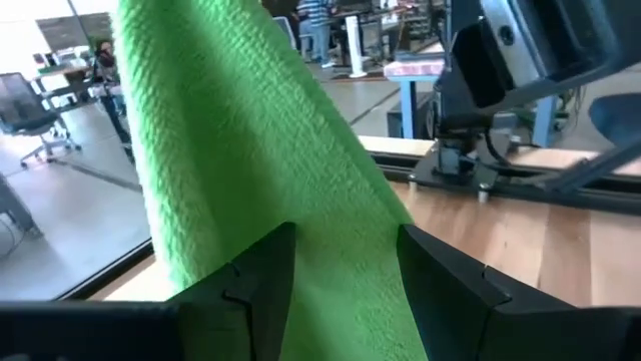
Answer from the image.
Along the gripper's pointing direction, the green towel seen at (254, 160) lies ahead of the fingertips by 8 mm.
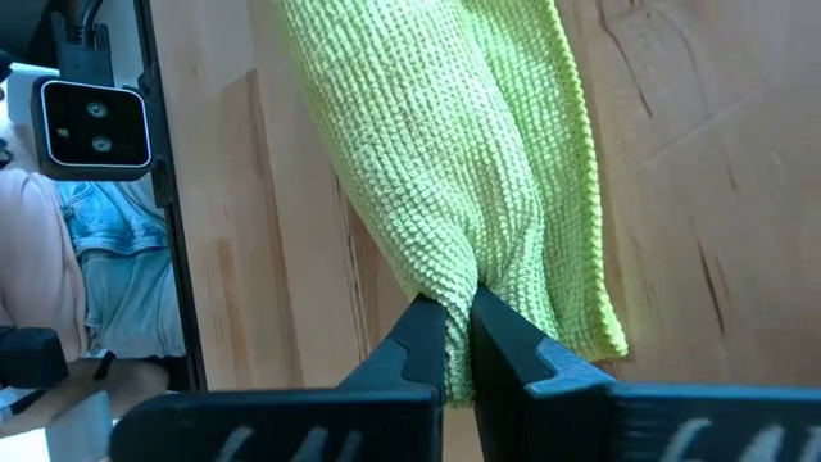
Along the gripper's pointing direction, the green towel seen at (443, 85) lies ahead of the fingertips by 18 mm.
